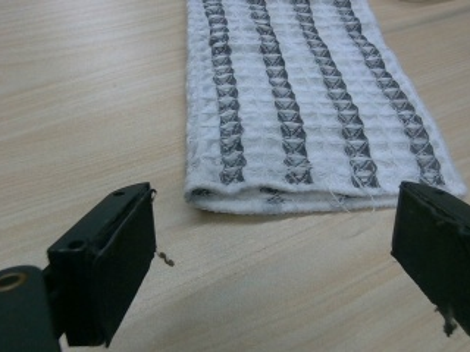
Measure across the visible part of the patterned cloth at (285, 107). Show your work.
Real size ≈ 14.3 cm
Opposite edges: (188, 107), (423, 107)
Apparent size = 423 - 188 = 235 px
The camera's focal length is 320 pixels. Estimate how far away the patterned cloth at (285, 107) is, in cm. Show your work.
Distance = focal length · real size / apparent size = 320 · 14.3 / 235 = 19.5 cm
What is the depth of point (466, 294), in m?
0.068
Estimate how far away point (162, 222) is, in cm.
14.3
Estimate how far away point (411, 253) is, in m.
0.086
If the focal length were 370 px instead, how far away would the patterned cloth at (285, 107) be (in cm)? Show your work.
Distance = focal length · real size / apparent size = 370 · 14.3 / 235 = 22.5 cm
